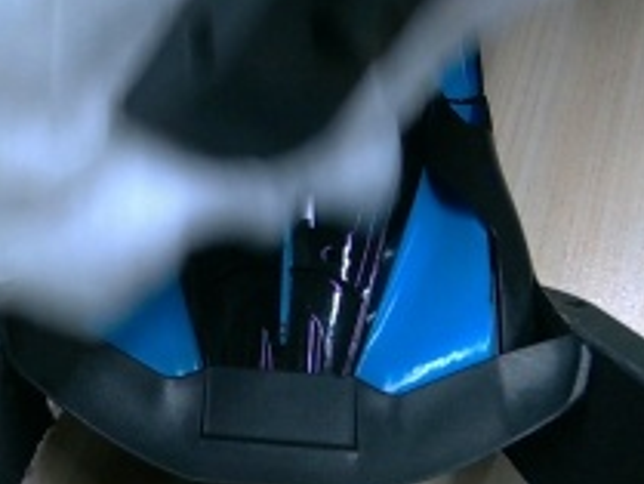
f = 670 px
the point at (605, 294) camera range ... 12.2 centimetres
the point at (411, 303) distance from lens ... 7.6 centimetres
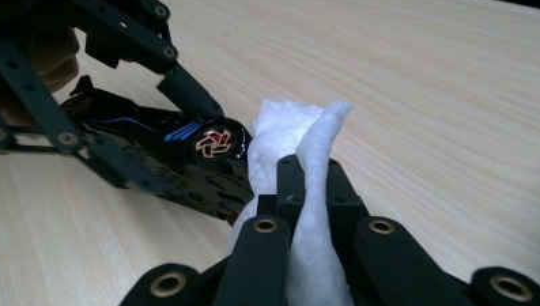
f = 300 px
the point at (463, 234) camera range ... 15.6 centimetres
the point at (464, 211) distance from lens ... 16.5 centimetres
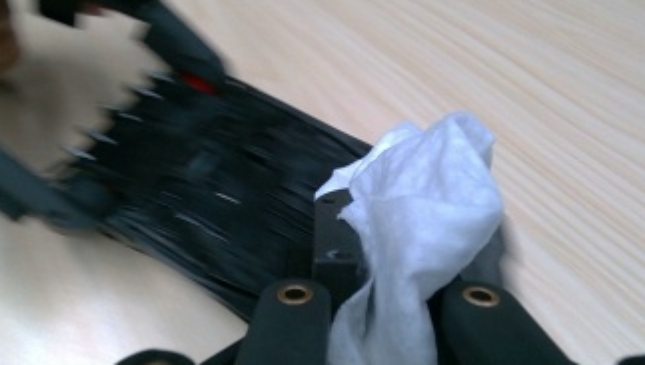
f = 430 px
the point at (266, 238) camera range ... 10.7 centimetres
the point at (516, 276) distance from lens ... 15.1 centimetres
